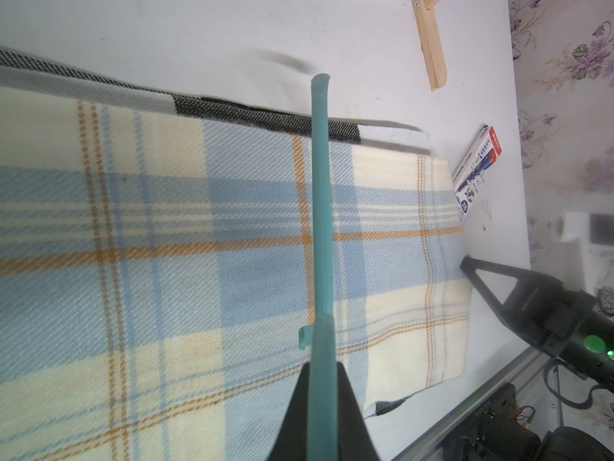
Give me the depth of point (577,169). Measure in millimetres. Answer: About 492mm
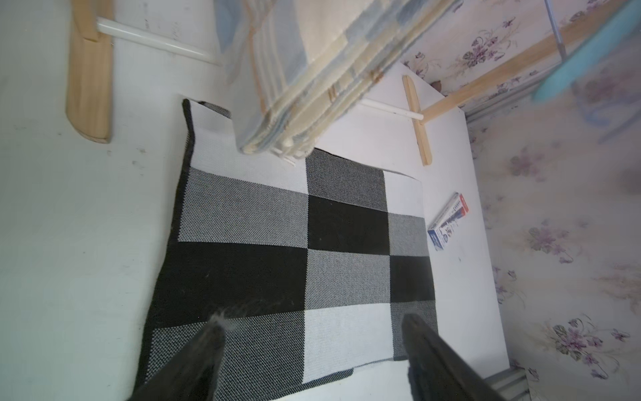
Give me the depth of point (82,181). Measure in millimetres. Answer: About 206mm
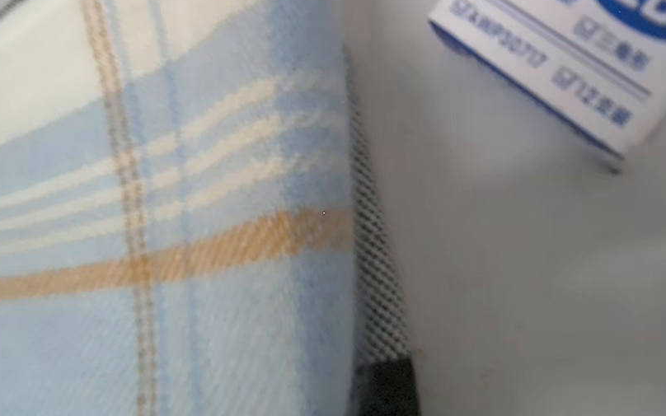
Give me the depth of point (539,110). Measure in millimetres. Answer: About 123mm
